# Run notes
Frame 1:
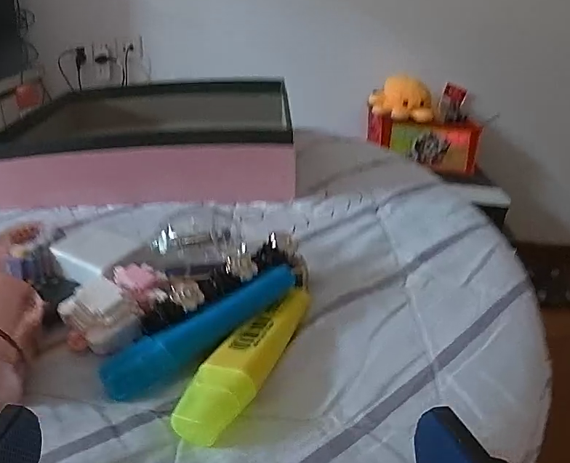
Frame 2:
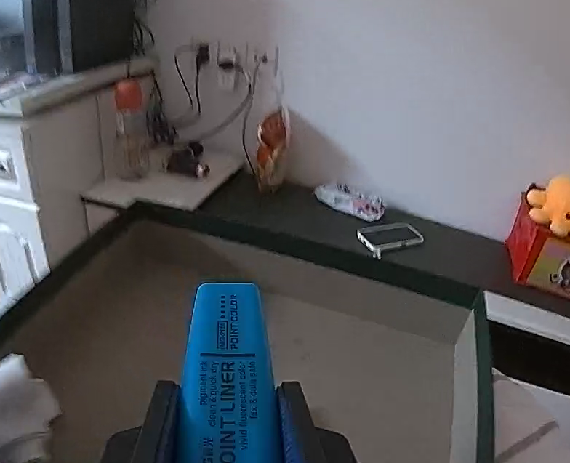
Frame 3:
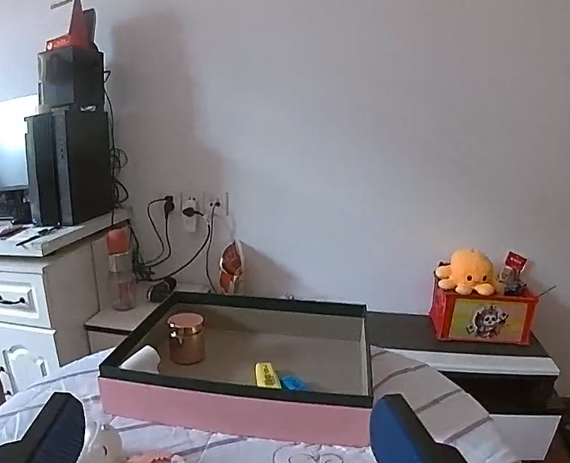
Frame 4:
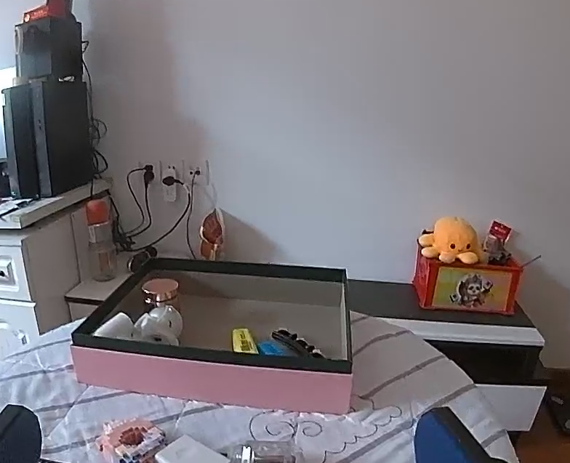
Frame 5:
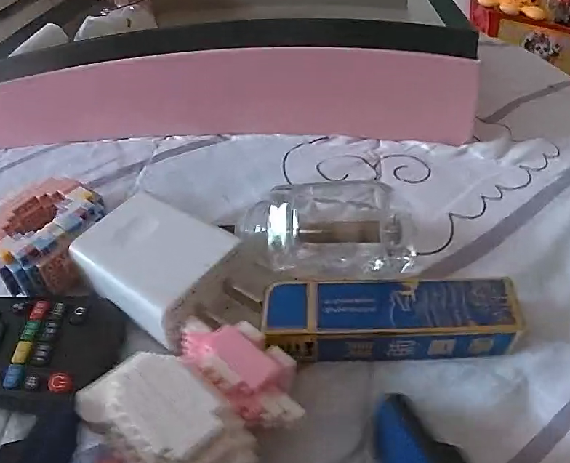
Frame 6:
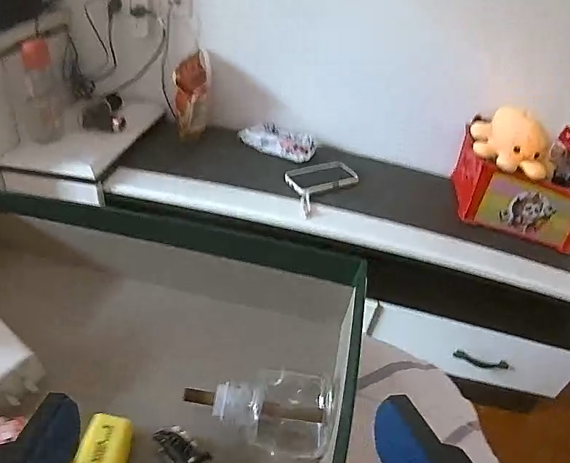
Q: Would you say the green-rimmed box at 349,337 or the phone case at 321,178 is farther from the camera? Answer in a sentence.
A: The phone case is farther.
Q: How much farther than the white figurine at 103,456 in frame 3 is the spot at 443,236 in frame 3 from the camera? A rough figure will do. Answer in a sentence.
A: The gap is 1127 mm.
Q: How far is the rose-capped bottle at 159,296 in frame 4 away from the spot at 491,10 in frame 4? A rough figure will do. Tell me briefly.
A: ~1395 mm
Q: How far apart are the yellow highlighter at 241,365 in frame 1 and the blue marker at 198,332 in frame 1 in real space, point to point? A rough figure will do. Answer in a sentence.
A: It's about 28 mm.
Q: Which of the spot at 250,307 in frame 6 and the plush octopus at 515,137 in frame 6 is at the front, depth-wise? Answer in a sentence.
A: The spot at 250,307 in frame 6 is nearer.
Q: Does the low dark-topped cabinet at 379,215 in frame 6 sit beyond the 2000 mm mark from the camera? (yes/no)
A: No.
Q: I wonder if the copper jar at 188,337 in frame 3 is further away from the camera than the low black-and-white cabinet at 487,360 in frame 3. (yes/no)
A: No.
